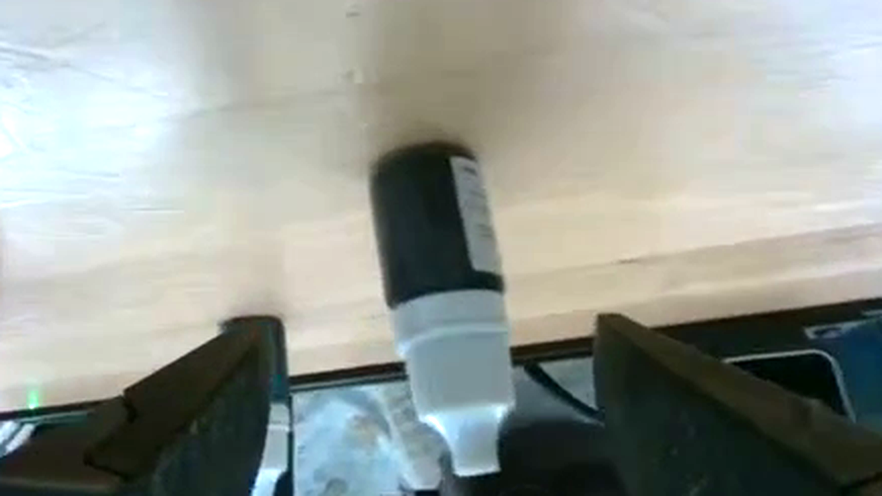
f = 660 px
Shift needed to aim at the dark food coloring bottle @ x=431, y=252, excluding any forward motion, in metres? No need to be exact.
right: 0.00 m, up: 0.02 m
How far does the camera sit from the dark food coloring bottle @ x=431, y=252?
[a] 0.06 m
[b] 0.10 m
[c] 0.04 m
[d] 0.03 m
b
